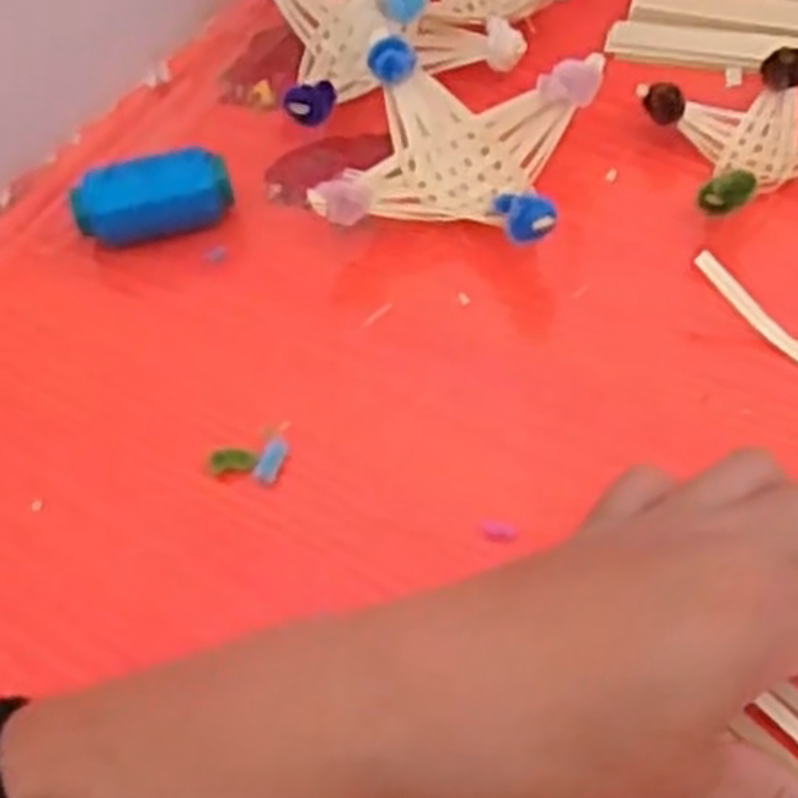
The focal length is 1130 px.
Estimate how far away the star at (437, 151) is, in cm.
40.4
